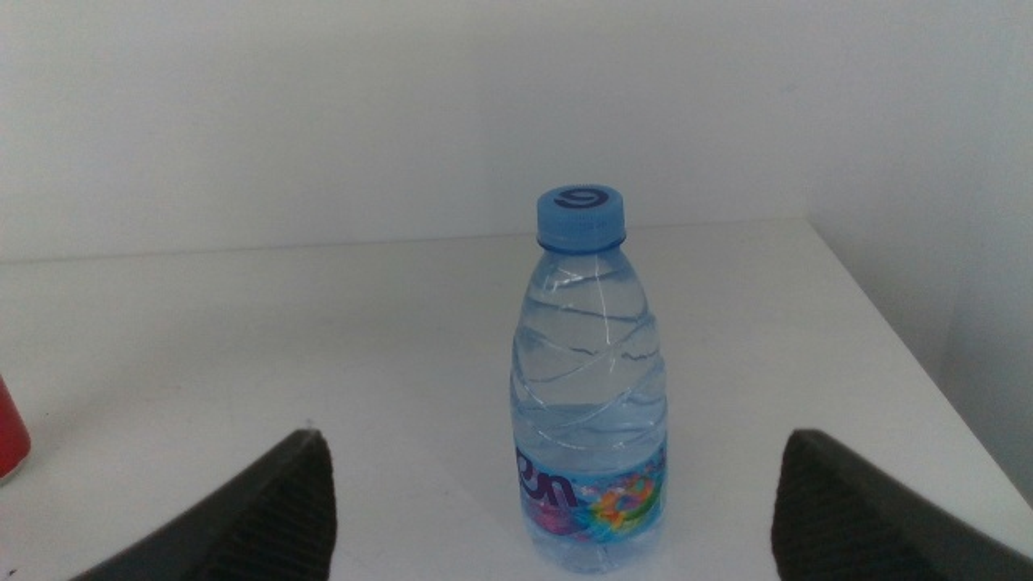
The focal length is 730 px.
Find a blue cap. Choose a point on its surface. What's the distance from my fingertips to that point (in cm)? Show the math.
Where the fingertips would meet: at (557, 483), depth ~ 11.9 cm
Blue cap: at (578, 208), depth ~ 24.9 cm
Ahead = object depth - fingertip depth = 24.9 - 11.9 = 13.0 cm
Right of the fingertips ~ 1.5 cm
Down from the fingertips ~ -5.9 cm
Straight-line distance = sqrt(ahead**2 + right**2 + down**2) = sqrt(13.0**2 + 1.5**2 + (-5.9)**2) = 14.4 cm
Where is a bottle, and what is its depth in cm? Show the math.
Pixel: (586, 378)
Opposite edges: (510, 379), (664, 379)
Apparent span = 664 - 510 = 154 px
True span ~ 6.0 cm
Distance = focal length * true span / apparent span = 730 * 6.0 / 154 = 28.4 cm
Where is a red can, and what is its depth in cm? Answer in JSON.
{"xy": [12, 426], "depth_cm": 40.6}
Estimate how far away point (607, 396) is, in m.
0.271
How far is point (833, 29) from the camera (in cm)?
56.0
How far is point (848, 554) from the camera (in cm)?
9.5
